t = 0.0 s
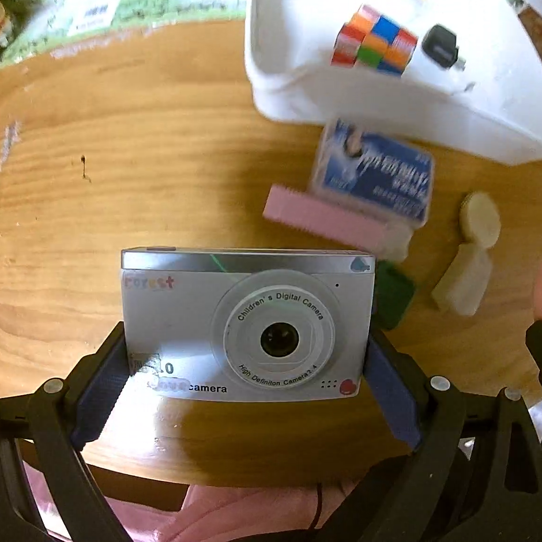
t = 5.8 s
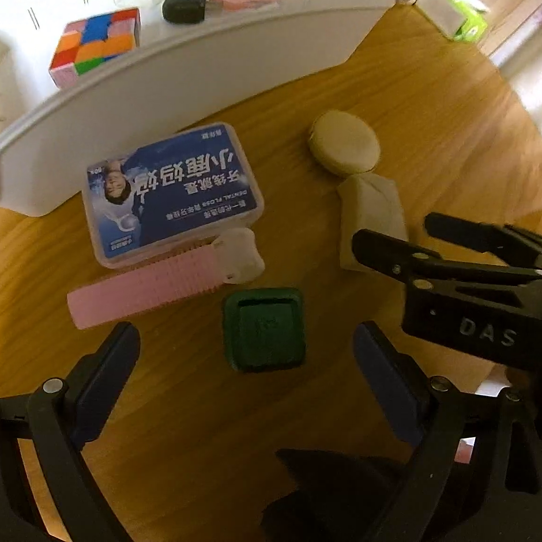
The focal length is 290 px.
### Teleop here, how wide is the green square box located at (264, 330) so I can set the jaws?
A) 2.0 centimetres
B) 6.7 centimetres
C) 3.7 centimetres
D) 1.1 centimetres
C)

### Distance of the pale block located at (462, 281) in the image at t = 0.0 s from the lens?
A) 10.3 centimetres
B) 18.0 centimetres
B)

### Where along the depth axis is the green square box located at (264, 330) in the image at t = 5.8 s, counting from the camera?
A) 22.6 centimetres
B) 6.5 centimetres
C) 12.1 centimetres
C)

